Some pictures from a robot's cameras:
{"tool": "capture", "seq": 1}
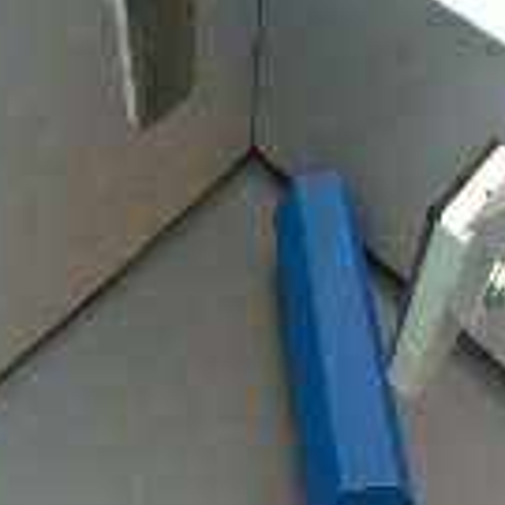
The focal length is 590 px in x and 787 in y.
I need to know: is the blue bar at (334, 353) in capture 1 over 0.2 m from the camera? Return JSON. {"result": true}
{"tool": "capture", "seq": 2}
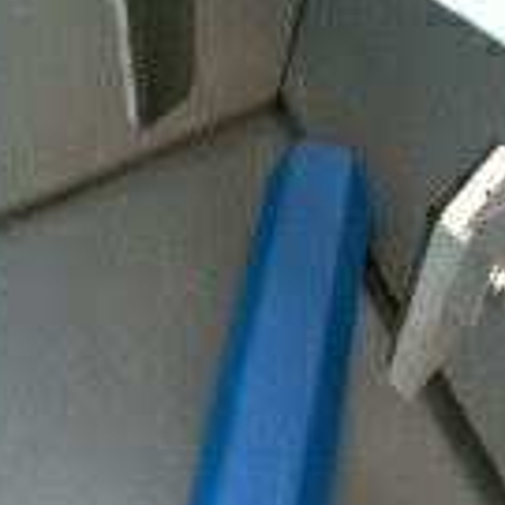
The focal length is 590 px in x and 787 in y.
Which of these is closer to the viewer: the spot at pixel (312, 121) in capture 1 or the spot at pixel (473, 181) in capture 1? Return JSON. {"result": "spot at pixel (473, 181) in capture 1"}
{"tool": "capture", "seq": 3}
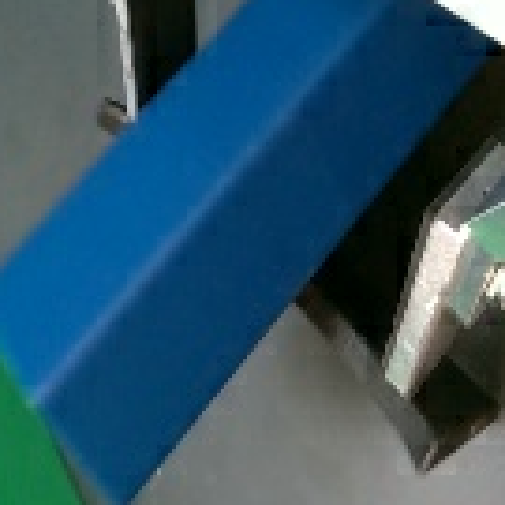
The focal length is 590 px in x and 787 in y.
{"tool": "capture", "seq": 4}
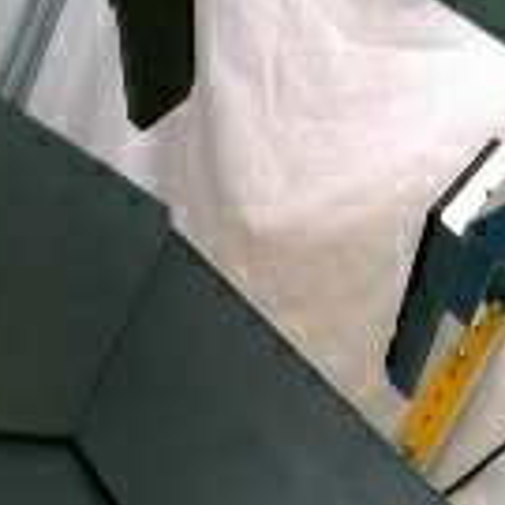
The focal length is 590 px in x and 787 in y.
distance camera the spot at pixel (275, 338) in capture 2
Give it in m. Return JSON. {"result_m": 0.219}
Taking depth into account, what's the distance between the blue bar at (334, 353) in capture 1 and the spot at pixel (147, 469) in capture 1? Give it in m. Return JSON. {"result_m": 0.109}
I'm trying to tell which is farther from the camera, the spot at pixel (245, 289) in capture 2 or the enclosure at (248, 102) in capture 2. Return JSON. {"result": "enclosure at (248, 102) in capture 2"}
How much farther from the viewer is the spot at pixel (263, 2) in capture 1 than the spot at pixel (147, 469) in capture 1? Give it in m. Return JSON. {"result_m": 0.114}
